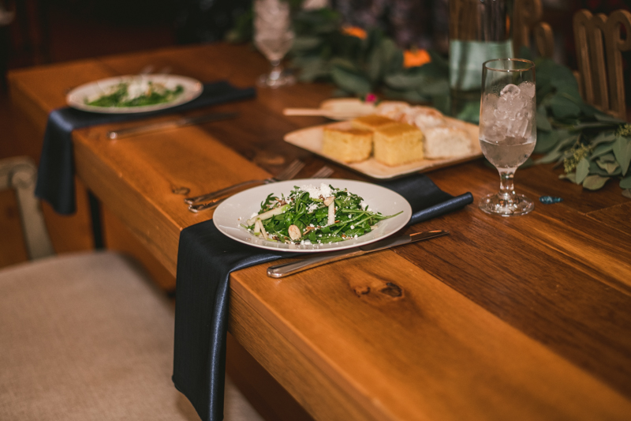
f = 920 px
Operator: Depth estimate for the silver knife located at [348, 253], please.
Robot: About 98.4cm.
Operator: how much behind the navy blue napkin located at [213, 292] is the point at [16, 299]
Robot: Roughly 37.2cm.
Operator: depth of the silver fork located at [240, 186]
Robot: 117.6cm from the camera.
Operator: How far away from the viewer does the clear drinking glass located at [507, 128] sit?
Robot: About 103.9cm from the camera.
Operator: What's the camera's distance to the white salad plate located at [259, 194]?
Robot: I'd estimate 109.8cm.
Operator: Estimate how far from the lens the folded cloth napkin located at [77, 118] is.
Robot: About 147.6cm from the camera.
